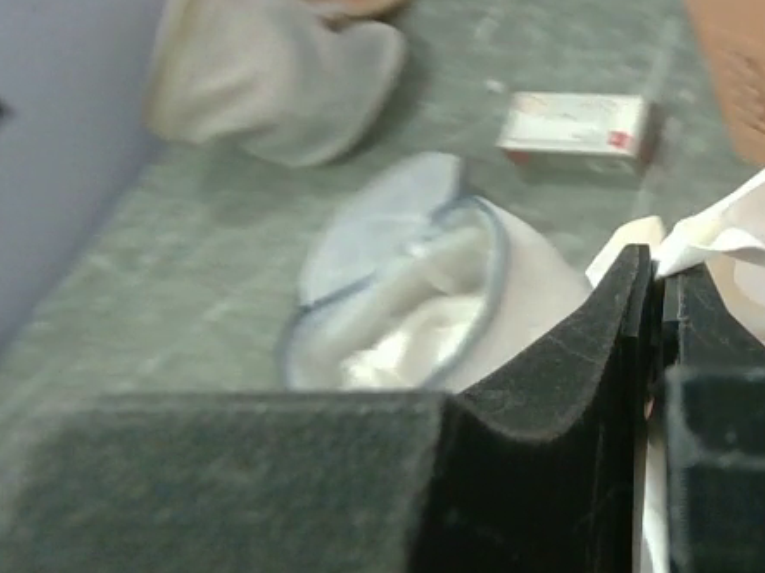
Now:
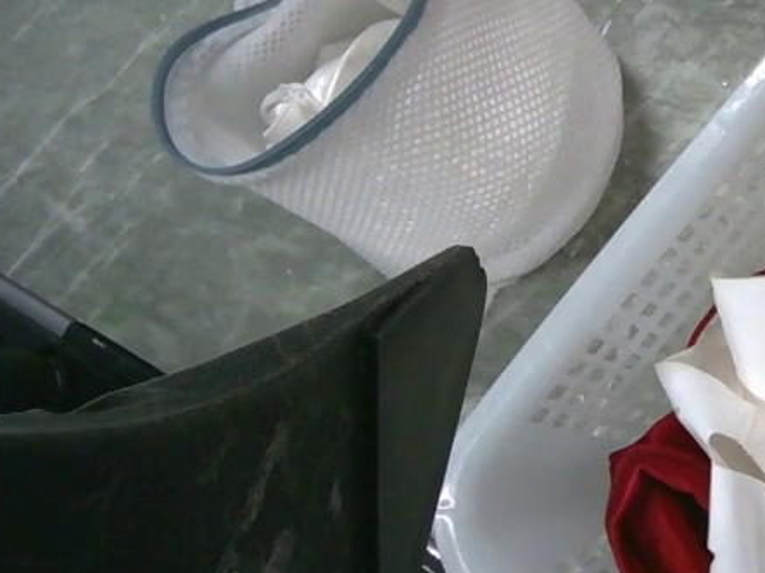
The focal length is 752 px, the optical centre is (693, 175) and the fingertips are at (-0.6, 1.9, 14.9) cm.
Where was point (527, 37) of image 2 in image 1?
[556, 309]
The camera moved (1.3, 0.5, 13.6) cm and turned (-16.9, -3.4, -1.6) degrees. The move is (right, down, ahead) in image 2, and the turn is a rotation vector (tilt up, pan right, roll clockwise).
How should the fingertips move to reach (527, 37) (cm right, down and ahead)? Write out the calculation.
Match in image 1: (556, 309)
Lens distortion: small
Corrected for the turn = (556, 309) rotated by (16.9, 3.4, 1.6) degrees = (602, 82)
Parallax in x = 602 − 527 = 75 px
Pixels from centre = 602 − 693 = -91 px
Depth = (focal length × move right − pixels from centre × move ahead) ÷ parallax = (752 × 1.3 − (-91) × 13.6) ÷ 75 = (977.6 − (-1237.6)) ÷ 75 = 2215.2 ÷ 75 = 29.5 cm
Right of the camera = (x − centre x) × depth ÷ focal length = (527 − 693) × 29.5 ÷ 752 = -6.5 cm
Down from the camera = (y − centre y) × depth ÷ focal length = (37 − 175) × 29.5 ÷ 752 = -5.4 cm
From the fingertips = (right, down, depth) − fingertips = (-6.5, -5.4, 29.5) − (-0.6, 1.9, 14.9) = (-5.9, -7.3, 14.6) cm
Between the fingers? no
